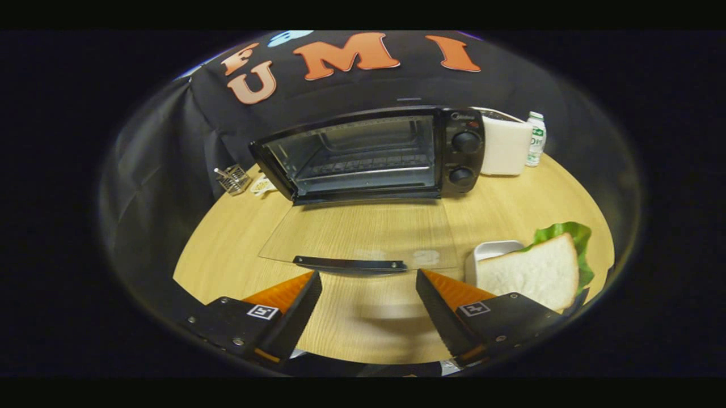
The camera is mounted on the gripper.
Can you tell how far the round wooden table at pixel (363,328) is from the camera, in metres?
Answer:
Close to 0.197 metres.
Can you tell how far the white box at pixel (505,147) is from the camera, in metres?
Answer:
Close to 0.262 metres.
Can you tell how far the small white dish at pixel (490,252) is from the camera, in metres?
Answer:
Close to 0.211 metres.
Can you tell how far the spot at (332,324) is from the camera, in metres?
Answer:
Close to 0.209 metres.
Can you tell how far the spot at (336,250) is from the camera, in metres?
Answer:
Close to 0.294 metres.
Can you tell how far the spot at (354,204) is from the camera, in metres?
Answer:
Close to 0.364 metres.
